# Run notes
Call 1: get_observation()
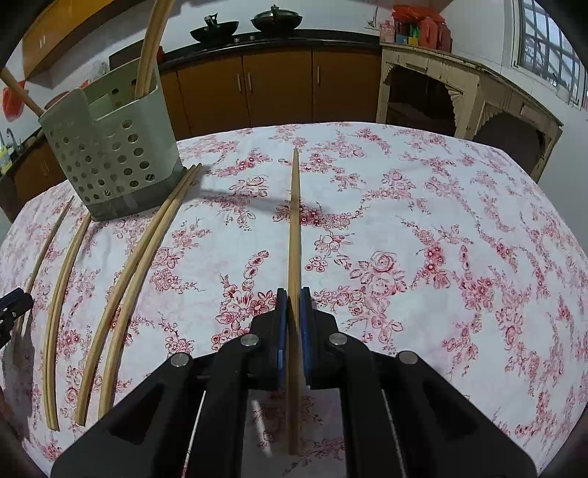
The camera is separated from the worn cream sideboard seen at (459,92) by 47.4 cm.
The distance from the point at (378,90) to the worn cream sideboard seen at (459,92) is 74.0 cm.
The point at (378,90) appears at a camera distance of 108.7 cm.
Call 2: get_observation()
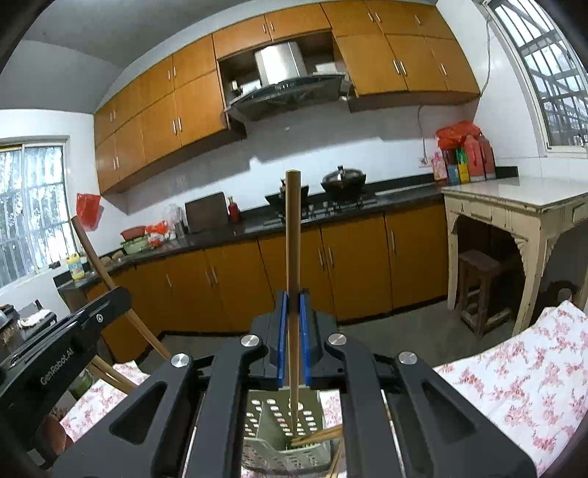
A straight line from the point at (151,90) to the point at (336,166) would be 177.1 cm long.
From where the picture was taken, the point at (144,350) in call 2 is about 140.2 cm away.
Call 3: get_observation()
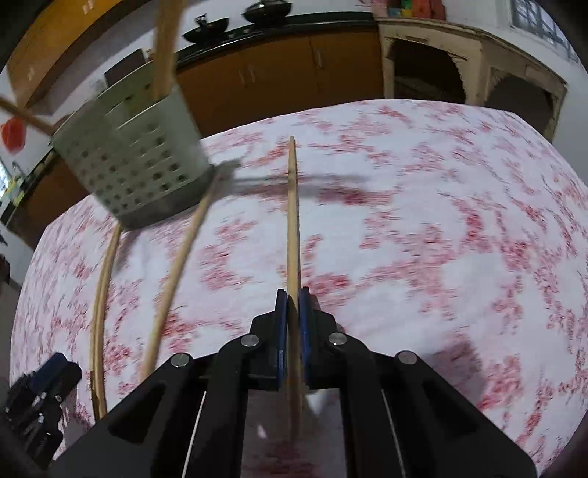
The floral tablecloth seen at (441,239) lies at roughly 13.4 cm from the camera.
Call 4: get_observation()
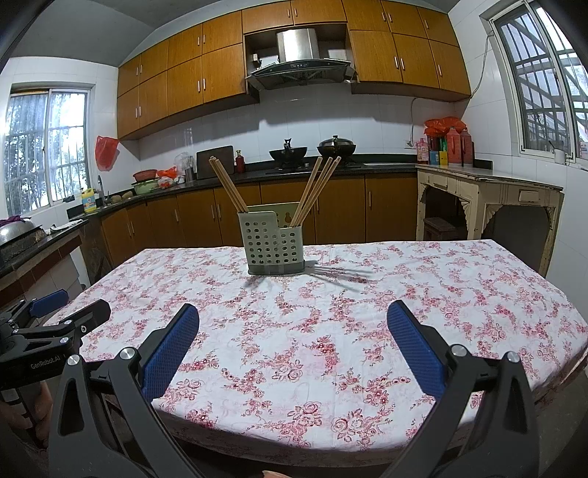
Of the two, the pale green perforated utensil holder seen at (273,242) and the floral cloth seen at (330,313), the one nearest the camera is the floral cloth.
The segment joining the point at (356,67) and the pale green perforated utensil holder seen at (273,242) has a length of 173.0 cm.
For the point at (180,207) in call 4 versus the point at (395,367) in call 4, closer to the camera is the point at (395,367) in call 4.
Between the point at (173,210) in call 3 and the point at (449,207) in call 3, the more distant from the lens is the point at (173,210) in call 3.
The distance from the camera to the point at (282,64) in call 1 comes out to 95.7 cm.
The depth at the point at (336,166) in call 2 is 171.5 cm.
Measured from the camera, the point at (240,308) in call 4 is 38.5 cm away.
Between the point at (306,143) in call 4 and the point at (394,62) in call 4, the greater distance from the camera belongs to the point at (306,143) in call 4.
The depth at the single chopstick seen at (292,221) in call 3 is 16.6 cm.
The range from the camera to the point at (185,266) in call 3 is 16.1 cm.
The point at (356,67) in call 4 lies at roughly 137.2 cm from the camera.
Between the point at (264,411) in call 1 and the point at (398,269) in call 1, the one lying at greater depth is the point at (398,269) in call 1.
